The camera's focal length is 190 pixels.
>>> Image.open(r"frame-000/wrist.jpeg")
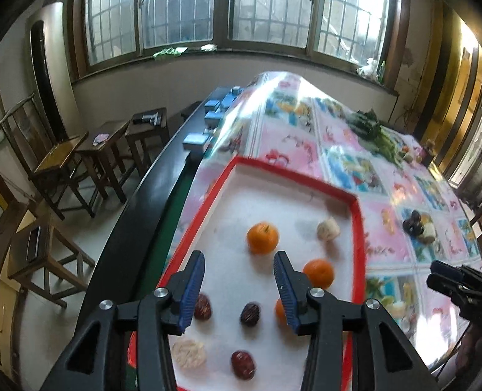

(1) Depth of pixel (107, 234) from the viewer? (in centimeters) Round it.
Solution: around 101 cm
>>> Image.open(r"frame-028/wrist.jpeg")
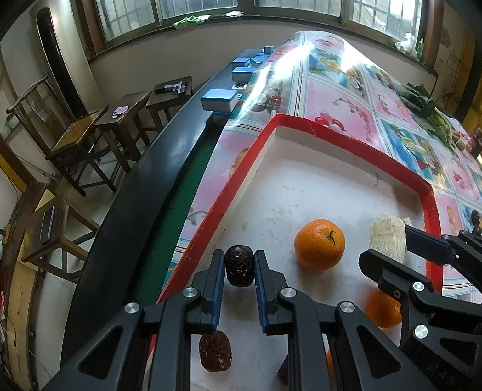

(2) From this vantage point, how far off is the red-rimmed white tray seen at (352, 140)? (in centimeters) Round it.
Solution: around 16 cm
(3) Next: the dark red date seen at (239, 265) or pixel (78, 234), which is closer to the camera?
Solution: the dark red date seen at (239, 265)
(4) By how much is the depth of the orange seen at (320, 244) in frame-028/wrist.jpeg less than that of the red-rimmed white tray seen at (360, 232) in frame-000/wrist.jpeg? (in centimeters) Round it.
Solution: 11 cm
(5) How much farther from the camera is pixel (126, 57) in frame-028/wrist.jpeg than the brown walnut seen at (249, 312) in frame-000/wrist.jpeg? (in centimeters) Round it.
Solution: 85 cm
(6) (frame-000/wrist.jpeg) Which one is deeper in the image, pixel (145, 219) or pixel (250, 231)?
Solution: pixel (145, 219)
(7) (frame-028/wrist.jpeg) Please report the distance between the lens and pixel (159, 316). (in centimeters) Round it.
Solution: around 6 cm
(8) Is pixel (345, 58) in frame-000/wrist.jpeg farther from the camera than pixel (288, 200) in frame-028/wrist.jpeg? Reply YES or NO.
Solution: YES
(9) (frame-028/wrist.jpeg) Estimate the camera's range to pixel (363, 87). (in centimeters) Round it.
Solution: around 28 cm
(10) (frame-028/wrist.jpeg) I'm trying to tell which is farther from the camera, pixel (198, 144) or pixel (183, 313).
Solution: pixel (198, 144)
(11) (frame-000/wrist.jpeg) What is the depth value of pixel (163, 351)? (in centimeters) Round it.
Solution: around 4 cm
